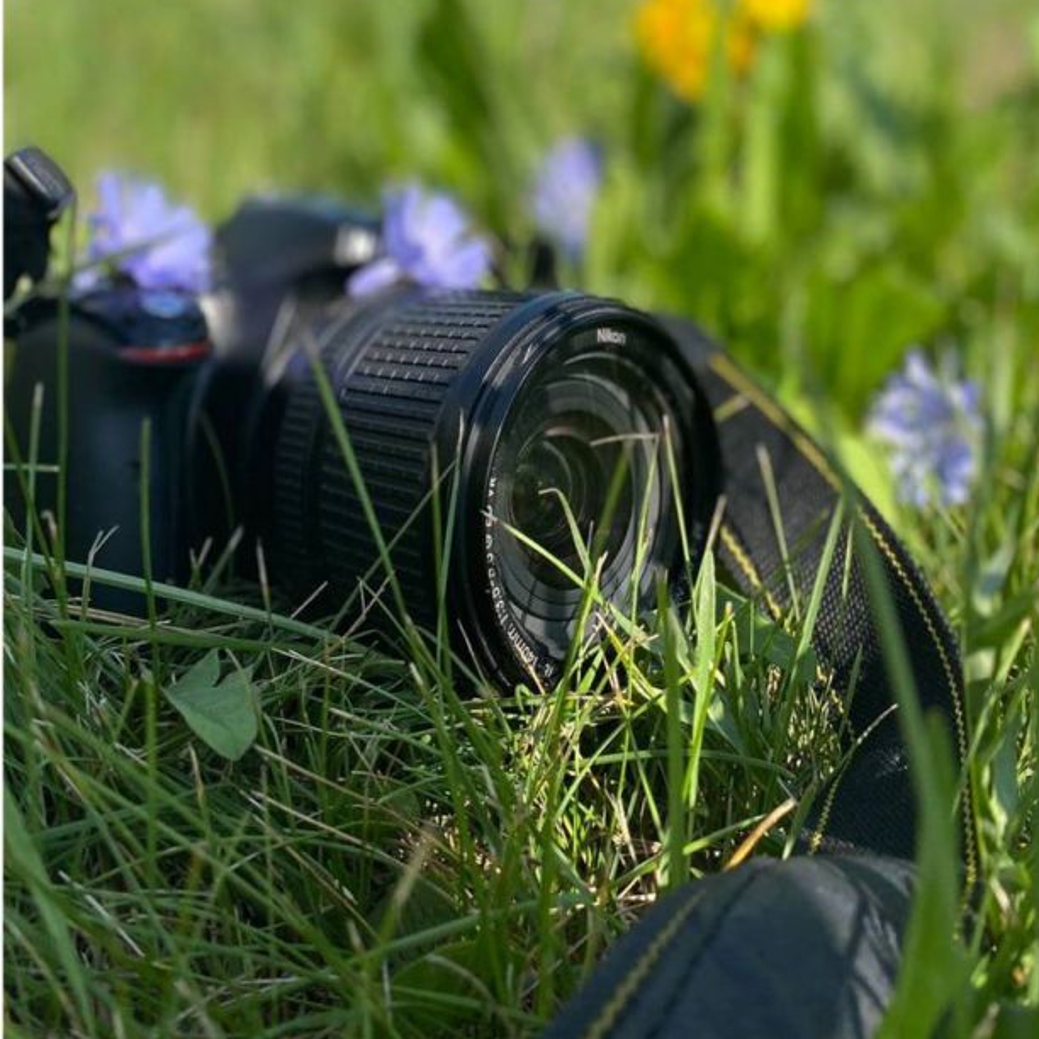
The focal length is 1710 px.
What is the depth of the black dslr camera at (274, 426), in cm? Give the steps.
Edges: (4, 314), (712, 525)
Actual span ~ 14.3 cm
Apparent span = sqrt((712 - 4)**2 + (525 - 314)**2) = 739 px
Depth = focal length * actual span / apparent span = 1710 * 14.3 / 739 = 33.1 cm
